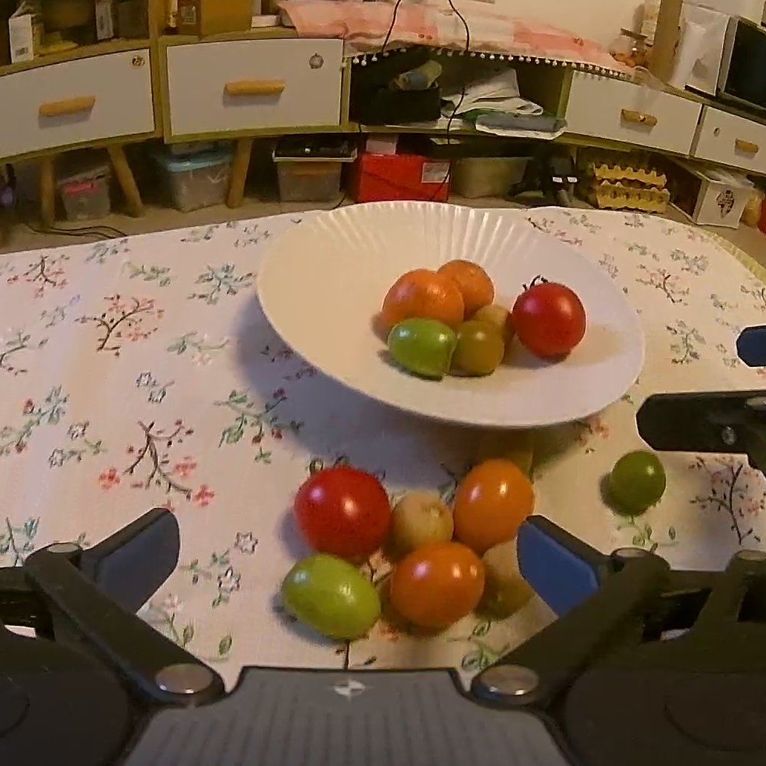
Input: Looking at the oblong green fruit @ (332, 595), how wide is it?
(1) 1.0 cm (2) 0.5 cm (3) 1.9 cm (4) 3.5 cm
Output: 4
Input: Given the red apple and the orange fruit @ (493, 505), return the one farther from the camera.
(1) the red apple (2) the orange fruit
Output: 1
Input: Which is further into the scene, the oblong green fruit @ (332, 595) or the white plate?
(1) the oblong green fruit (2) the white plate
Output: 2
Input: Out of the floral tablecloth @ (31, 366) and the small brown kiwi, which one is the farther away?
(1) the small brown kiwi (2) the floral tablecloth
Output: 2
